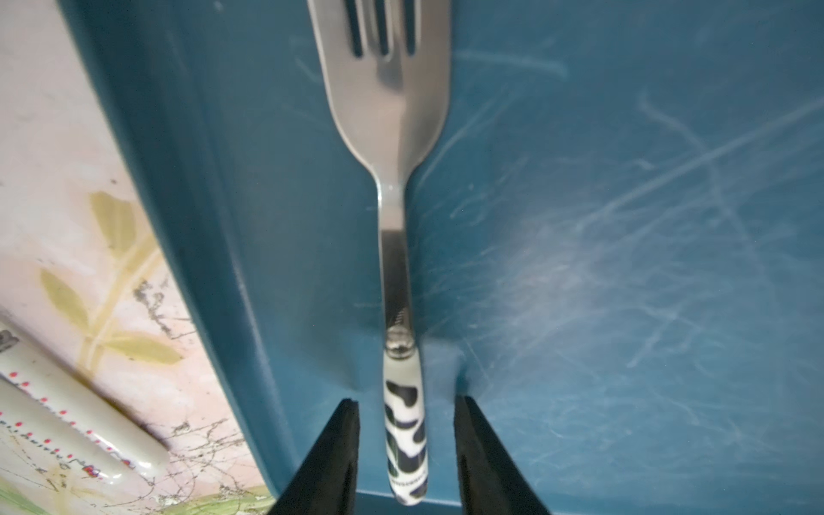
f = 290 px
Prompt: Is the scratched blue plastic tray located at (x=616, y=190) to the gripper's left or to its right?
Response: Right

